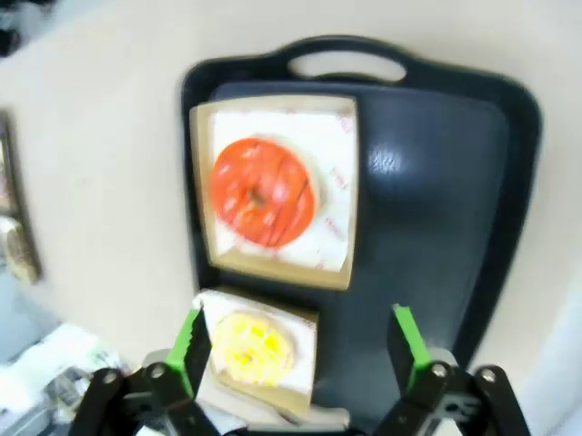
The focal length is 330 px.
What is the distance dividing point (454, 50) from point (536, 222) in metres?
0.149

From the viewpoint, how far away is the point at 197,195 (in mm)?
307

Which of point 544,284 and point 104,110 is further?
point 104,110

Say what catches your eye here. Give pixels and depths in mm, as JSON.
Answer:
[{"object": "yellow donut", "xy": [247, 347], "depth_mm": 325}, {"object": "red donut", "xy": [262, 193], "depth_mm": 256}]

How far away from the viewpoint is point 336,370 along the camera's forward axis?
1.114ft

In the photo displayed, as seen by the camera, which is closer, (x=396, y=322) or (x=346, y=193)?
(x=396, y=322)

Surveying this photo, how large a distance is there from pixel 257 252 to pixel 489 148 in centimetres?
21.0

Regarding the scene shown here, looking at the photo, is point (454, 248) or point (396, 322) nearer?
point (396, 322)

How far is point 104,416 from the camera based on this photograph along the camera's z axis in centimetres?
7.1

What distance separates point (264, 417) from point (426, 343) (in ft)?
0.913

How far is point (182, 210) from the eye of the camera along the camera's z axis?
1.119 ft

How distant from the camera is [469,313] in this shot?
0.258 metres

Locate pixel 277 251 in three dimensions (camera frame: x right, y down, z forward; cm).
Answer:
(-1.5, 2.2, 27.9)

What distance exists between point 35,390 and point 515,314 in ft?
3.364

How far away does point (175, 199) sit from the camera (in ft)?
1.114

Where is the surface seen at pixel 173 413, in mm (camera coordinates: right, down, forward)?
(-33, 51, 75)

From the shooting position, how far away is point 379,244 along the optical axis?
0.889 feet

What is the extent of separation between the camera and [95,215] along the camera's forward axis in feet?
1.354
